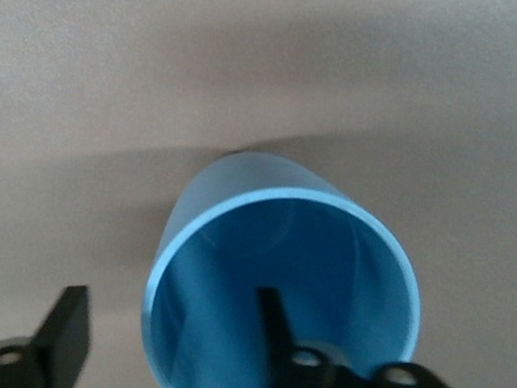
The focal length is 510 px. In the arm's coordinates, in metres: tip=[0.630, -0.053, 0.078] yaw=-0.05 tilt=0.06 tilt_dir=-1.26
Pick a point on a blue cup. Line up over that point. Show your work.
Blue cup: pixel (257, 220)
Spot straight below the gripper: (169, 332)
Error right in the image: about 0.037 m
Error up in the image: about 0.015 m
Image right, in the arm's axes = (cos(yaw), sin(yaw)) = (cos(-0.05), sin(-0.05)) = (0.999, -0.050)
Image up, in the arm's axes = (-sin(yaw), cos(yaw)) = (0.050, 0.999)
Move = error right * image right + error up * image up = 0.037 * (0.999, -0.050) + 0.015 * (0.050, 0.999) = (0.038, 0.013) m
Goal = tip + move = (0.630, -0.053) + (0.038, 0.013) = (0.668, -0.040) m
Distance to move = sqrt(0.038^2 + 0.013^2) = 0.040 m
Lined up already (within 0.02 m)? 0.040 >= 0.02, so no
